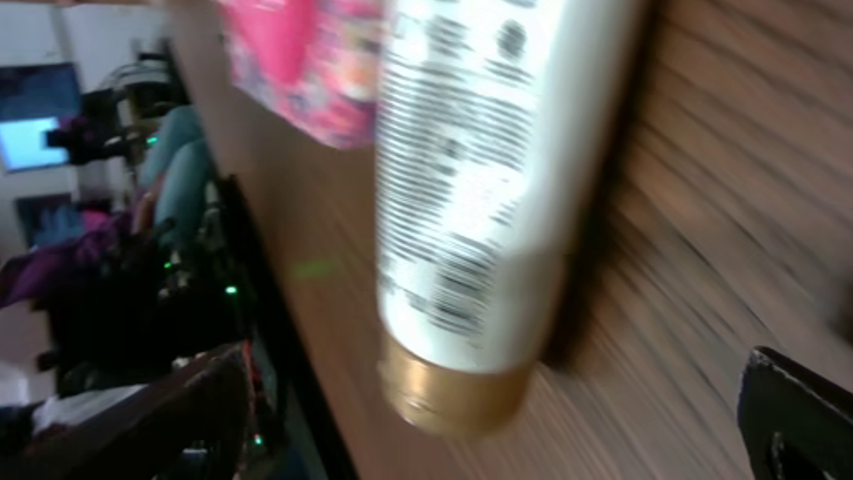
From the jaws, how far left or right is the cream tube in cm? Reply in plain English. Around 0.2 cm to the left.
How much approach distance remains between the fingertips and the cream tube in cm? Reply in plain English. 4.1 cm ahead.
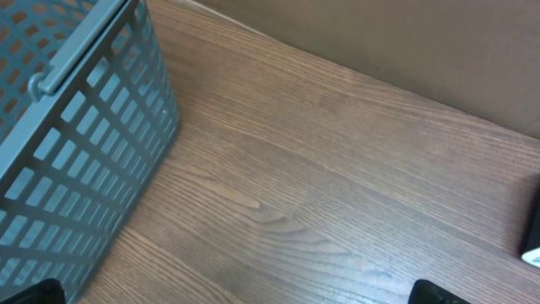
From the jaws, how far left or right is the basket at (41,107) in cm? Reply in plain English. Around 12.8 cm to the left.
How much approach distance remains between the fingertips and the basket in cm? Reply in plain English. 15.2 cm ahead.
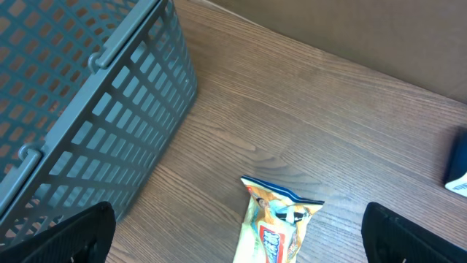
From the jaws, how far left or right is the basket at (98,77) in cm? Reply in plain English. Around 12.6 cm to the left.
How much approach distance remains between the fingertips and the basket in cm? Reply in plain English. 14.8 cm ahead.
